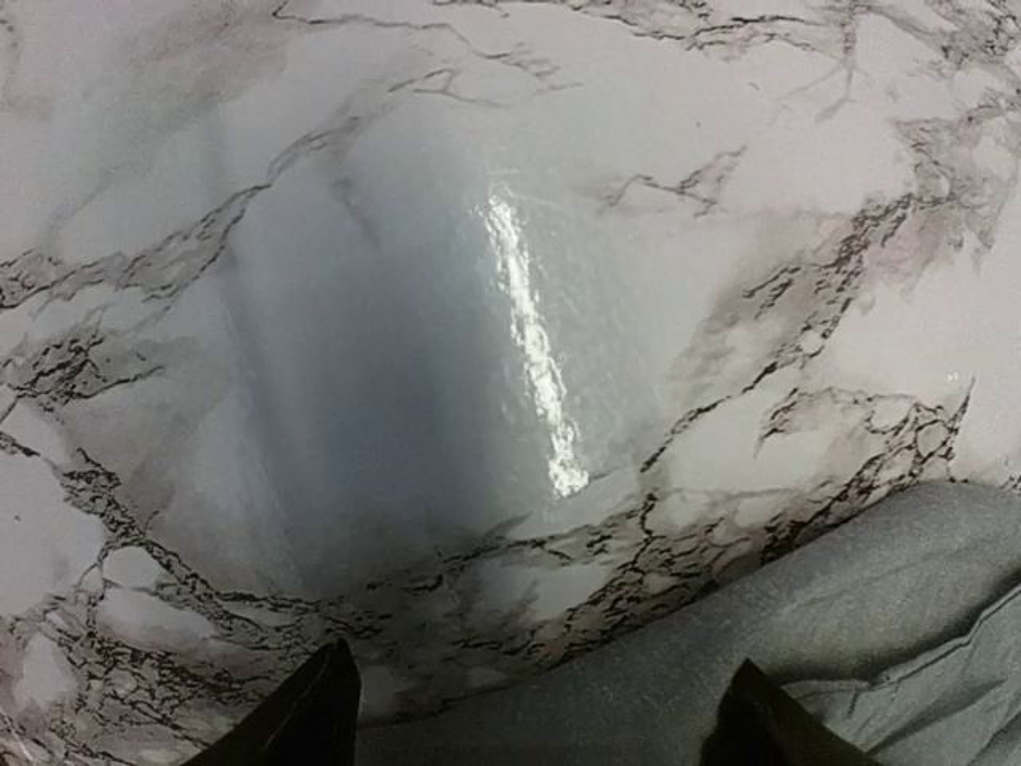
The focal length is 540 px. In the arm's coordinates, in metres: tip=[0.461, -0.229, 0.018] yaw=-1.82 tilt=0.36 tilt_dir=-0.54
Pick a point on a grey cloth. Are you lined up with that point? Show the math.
Grey cloth: at (898, 581)
Where the gripper would land: (520, 647)
Error right in the image ≈ 0.093 m
Error up in the image ≈ 0.004 m
Image right, in the arm's axes = (cos(yaw), sin(yaw)) = (cos(-1.82), sin(-1.82)) = (-0.247, -0.969)
Image up, in the arm's axes = (-sin(yaw), cos(yaw)) = (0.969, -0.247)
Move = error right · image right + error up · image up = 0.093 · (-0.247, -0.969) + 0.004 · (0.969, -0.247) = (-0.019, -0.091) m
New position = tip + move = (0.461, -0.229) + (-0.019, -0.091) = (0.442, -0.320) m
Distance to move = √((-0.019)² + (-0.091)²) = 0.093 m
Lined up (within 0.02 m)? 0.093 ≥ 0.02, so no
